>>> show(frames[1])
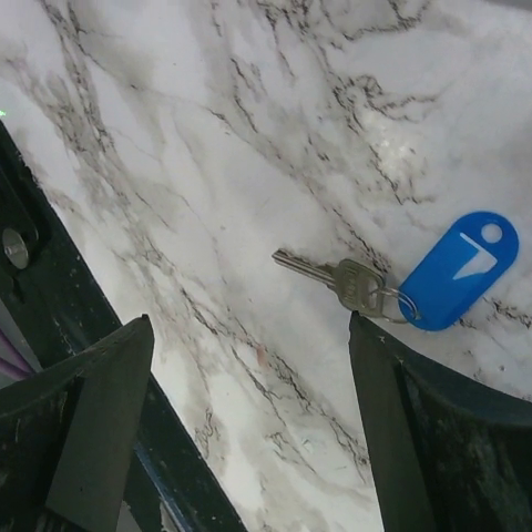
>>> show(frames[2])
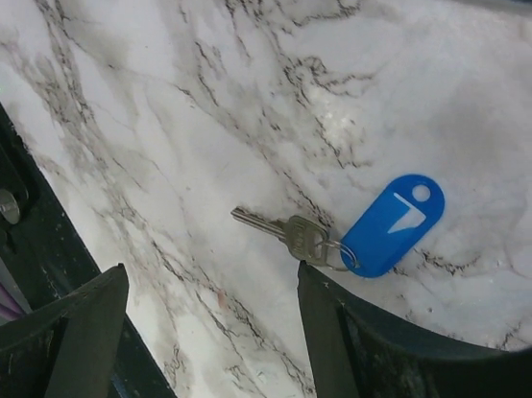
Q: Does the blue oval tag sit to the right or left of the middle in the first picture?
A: right
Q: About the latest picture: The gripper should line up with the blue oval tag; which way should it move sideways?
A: right
